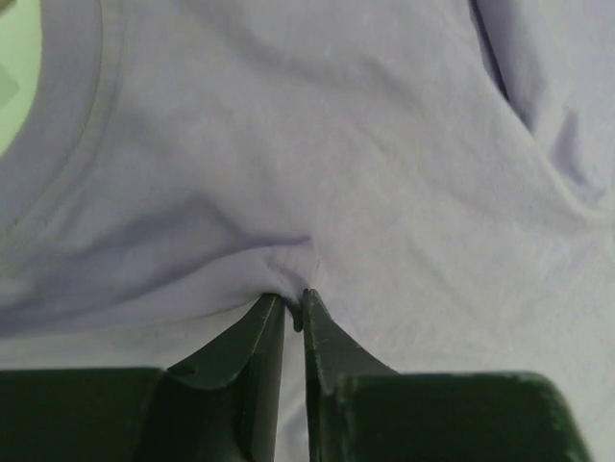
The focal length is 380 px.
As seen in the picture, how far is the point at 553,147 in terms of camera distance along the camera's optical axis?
20.1 centimetres

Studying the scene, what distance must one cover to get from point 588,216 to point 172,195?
22.7 cm

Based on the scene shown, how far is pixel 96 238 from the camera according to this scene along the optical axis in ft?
0.48

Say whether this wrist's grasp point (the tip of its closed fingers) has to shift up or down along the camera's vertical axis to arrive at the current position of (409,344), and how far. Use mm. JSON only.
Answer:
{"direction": "down", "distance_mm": 35}

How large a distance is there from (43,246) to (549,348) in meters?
0.27

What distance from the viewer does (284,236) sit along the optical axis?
6.65 inches

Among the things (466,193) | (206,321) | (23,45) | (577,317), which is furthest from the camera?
(577,317)

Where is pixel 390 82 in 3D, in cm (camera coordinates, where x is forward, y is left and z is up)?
(16.6, -3.4, 6.8)

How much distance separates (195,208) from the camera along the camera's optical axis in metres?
0.15

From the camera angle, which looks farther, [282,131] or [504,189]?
[504,189]

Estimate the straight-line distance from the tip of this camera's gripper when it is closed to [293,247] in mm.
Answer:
29

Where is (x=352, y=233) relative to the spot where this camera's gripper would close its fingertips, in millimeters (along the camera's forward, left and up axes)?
(30, -26, 25)

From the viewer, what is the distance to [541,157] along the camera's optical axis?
7.69 inches

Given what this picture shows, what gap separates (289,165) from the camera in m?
0.16

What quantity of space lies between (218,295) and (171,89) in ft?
0.28

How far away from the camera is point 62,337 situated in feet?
0.49

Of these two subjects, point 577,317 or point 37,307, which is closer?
point 37,307

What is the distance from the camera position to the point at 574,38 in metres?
0.19

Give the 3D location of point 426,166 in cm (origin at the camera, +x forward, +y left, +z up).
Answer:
(18.1, -5.4, 3.2)

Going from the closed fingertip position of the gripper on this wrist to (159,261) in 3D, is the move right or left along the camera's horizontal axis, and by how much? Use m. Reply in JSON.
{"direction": "left", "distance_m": 0.056}

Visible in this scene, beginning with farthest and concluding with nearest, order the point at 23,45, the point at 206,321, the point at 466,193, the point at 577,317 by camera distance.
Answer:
1. the point at 577,317
2. the point at 466,193
3. the point at 206,321
4. the point at 23,45

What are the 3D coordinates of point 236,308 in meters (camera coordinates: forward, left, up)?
(0.168, 0.035, -0.033)

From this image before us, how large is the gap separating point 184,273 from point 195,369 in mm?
94

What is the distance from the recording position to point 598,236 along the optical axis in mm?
221

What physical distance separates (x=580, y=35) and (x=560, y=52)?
14mm

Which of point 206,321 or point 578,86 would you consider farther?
point 578,86

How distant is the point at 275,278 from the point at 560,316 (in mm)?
182
